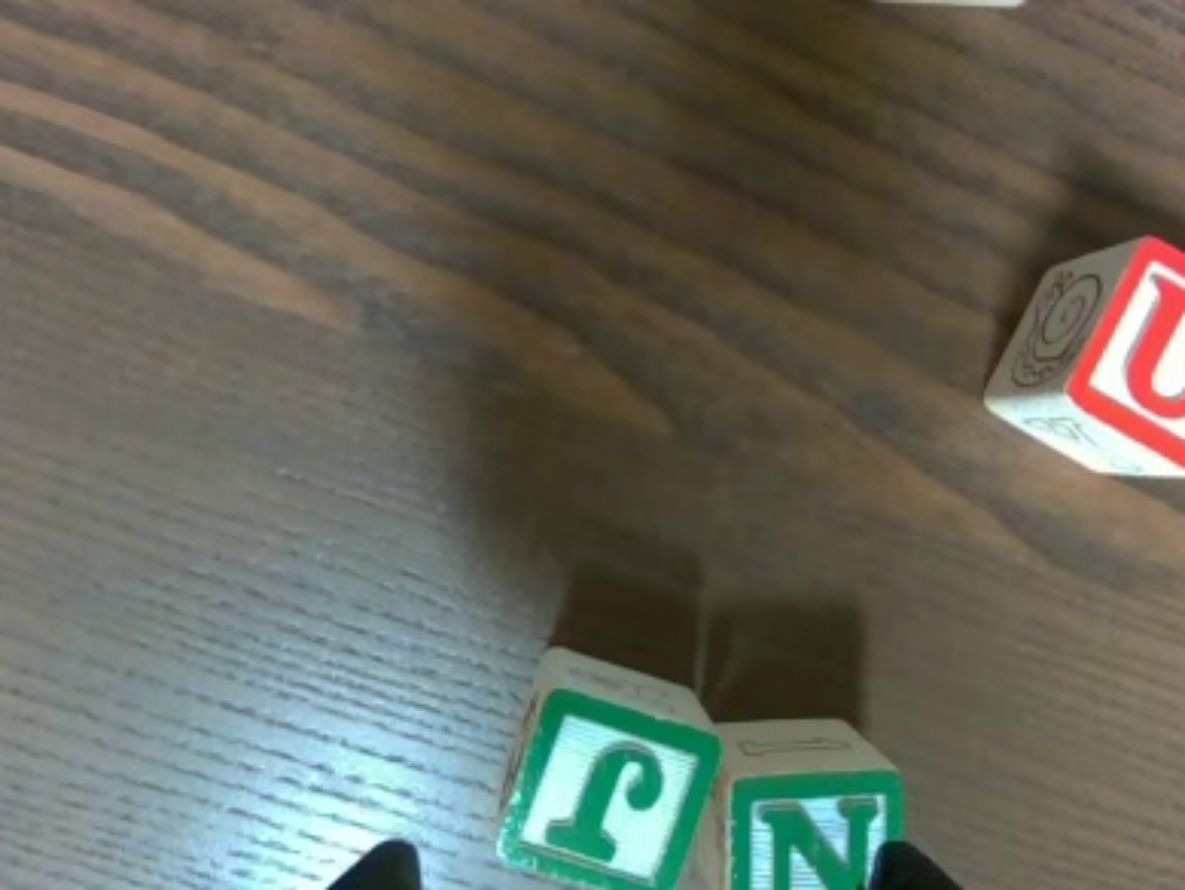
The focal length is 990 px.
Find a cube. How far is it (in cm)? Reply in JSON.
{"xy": [610, 772], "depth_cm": 15.7}
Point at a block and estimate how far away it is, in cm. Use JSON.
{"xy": [1146, 345], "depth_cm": 16.0}
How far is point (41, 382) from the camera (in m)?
0.171
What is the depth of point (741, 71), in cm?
17.8
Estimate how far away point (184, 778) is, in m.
0.180
